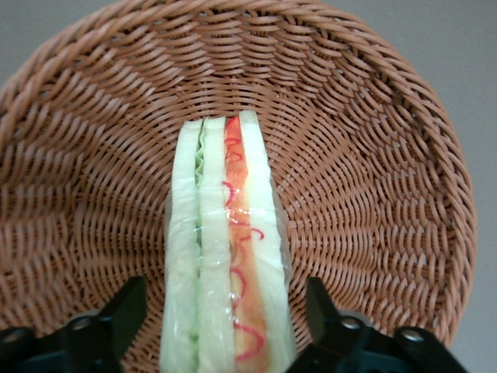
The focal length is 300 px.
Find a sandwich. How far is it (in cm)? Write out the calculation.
Position in the image: (224, 256)
Edge pixels: (165, 241), (286, 241)
Apparent span = 286 - 165 = 121 px
Real span ≈ 5.4 cm
Distance from the camera = focal length · real span / apparent span = 300 · 5.4 / 121 = 13.4 cm
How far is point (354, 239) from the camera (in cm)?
21.9
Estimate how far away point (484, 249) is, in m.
0.253
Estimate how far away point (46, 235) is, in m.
0.189
